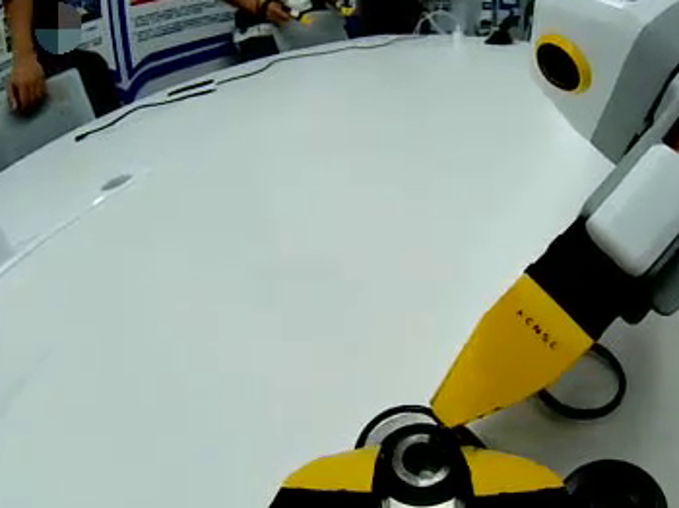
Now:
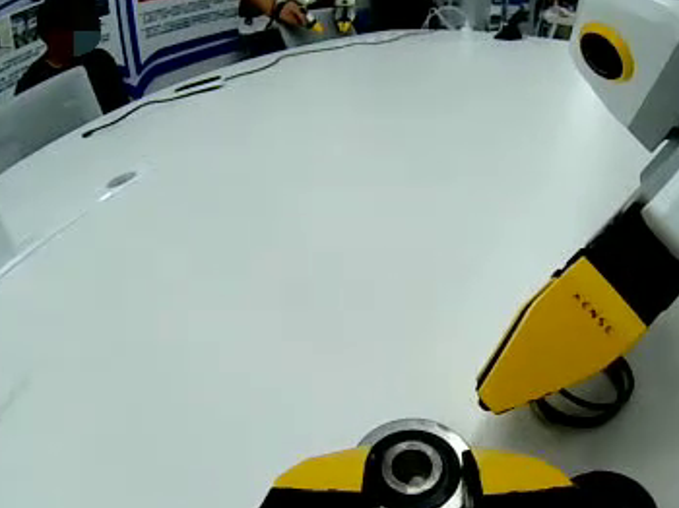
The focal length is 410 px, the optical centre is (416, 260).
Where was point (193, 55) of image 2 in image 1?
[186, 59]
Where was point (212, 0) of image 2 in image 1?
[204, 5]
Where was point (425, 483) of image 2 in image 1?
[436, 476]
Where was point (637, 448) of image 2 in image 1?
[636, 443]
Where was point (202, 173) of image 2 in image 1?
[198, 175]
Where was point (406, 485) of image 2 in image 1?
[417, 477]
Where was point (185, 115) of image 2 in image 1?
[178, 118]
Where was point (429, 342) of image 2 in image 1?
[432, 339]
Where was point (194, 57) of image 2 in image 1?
[188, 61]
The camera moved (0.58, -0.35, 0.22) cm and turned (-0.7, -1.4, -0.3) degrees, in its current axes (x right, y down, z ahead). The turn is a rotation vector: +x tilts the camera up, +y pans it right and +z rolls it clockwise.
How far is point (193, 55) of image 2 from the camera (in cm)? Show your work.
Same point in image 1: (186, 59)
Lens distortion: too large to triangulate
Depth by eye: about 203.4 cm
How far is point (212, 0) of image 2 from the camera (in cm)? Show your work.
Same point in image 1: (204, 5)
Lens distortion: too large to triangulate
Depth by eye: about 197.1 cm
